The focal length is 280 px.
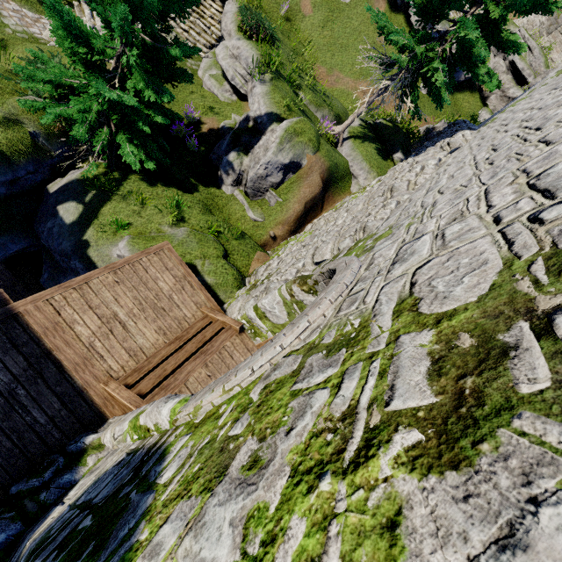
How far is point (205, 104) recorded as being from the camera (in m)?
11.9

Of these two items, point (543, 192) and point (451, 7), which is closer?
point (543, 192)

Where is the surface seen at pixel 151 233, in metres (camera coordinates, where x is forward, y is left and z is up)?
(8.70, 4.01, 1.48)

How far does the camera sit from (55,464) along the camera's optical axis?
12.5ft

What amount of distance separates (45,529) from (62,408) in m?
2.07

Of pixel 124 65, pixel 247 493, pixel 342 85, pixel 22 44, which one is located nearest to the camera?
pixel 247 493

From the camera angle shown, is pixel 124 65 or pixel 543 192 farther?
pixel 124 65

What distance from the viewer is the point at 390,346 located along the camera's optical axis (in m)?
1.47

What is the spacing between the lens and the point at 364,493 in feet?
2.76

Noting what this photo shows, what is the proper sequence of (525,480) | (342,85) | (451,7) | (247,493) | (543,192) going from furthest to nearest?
(342,85) > (451,7) > (543,192) > (247,493) > (525,480)

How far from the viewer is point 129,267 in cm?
612

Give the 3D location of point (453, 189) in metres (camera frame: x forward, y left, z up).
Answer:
(4.00, -2.46, 1.31)

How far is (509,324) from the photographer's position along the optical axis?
3.43 ft

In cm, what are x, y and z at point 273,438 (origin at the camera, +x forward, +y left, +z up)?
(144, 4, -81)

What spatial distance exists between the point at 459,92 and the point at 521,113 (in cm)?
1699

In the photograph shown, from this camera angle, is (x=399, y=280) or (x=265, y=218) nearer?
(x=399, y=280)

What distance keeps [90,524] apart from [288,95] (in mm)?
11731

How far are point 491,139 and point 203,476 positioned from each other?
7841 mm

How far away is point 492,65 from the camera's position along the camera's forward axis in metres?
20.6

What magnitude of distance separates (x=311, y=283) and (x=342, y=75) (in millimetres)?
17036

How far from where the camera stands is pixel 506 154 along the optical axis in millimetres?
3705

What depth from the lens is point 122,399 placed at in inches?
183

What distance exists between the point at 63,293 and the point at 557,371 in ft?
21.1
